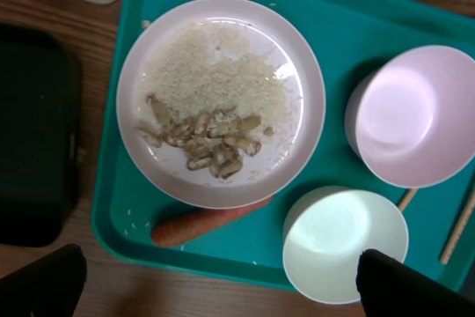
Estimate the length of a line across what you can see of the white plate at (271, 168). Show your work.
True span ≈ 18.6 cm
Edge pixels: (117, 104), (324, 104)
Apparent span = 324 − 117 = 207 px
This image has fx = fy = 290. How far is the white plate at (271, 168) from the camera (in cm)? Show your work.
Depth = focal length × true span / apparent span = 290 × 18.6 / 207 = 26.1 cm
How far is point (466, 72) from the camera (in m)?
0.24
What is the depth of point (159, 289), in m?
0.32
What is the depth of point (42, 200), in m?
0.28
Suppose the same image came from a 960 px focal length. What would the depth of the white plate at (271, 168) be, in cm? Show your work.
Depth = focal length × true span / apparent span = 960 × 18.6 / 207 = 86.3 cm
